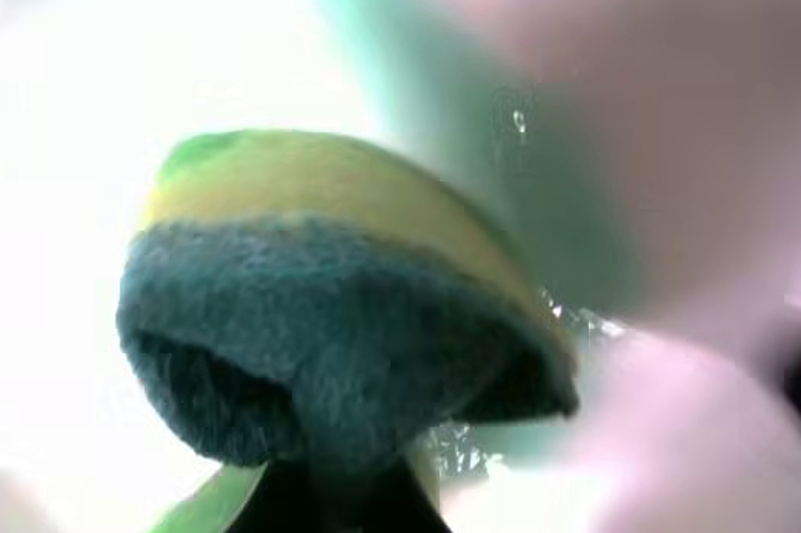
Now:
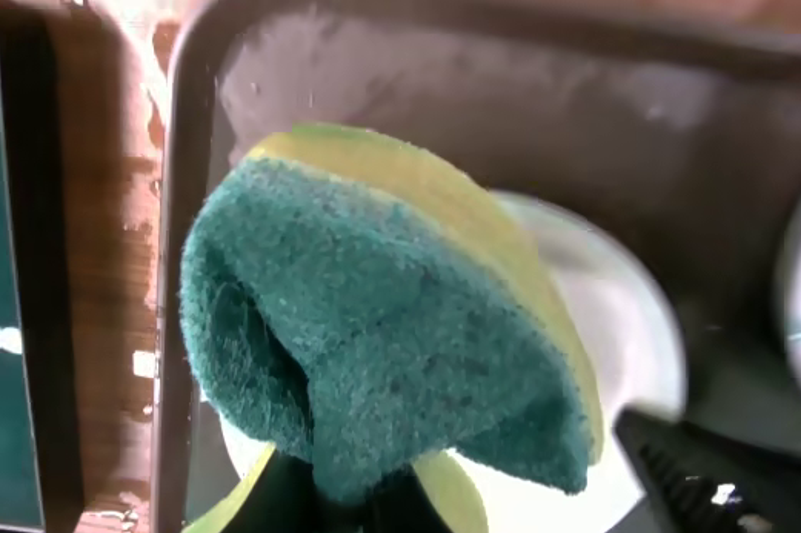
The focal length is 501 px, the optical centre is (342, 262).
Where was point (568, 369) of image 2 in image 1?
moved
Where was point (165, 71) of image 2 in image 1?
out of view
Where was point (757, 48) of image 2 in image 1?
out of view
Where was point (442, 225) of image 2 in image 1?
moved
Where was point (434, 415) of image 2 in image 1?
moved
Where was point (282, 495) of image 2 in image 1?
on the gripper
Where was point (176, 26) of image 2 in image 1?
out of view
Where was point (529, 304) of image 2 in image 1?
moved
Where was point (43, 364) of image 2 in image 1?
out of view
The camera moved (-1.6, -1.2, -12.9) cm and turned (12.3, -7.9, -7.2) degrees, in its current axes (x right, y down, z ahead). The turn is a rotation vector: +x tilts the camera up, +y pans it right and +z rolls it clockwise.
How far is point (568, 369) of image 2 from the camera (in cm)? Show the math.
Same point in image 1: it moved, so can't triangulate
Depth by eye ≈ 6.7 cm
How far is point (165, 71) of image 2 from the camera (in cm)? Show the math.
Same point in image 1: out of view, so can't triangulate
Depth by eye ≈ 19.1 cm
